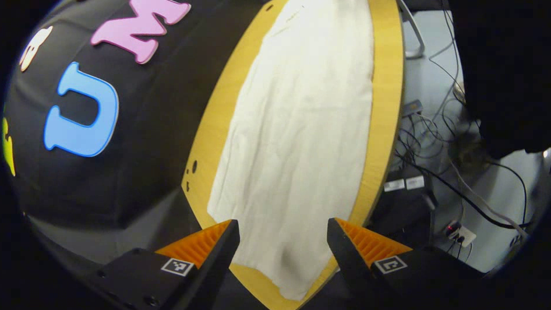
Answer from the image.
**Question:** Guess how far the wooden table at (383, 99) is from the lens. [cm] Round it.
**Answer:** 19 cm

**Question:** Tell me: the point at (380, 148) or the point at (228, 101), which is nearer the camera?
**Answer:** the point at (380, 148)

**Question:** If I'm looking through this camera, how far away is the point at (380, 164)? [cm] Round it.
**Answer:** 18 cm

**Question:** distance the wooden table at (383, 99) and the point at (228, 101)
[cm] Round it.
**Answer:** 50 cm

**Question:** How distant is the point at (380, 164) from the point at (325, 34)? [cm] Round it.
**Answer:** 29 cm

